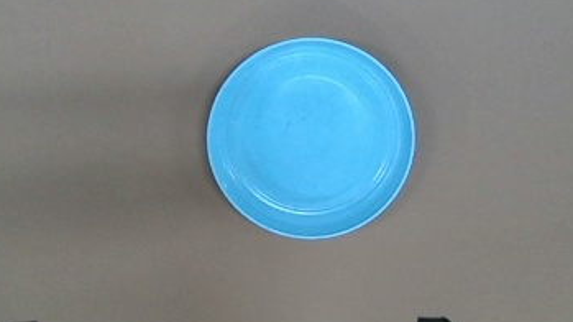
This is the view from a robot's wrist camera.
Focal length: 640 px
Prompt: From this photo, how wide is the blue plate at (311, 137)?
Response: 19.7 cm

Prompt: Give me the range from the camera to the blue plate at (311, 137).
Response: 62.0 cm

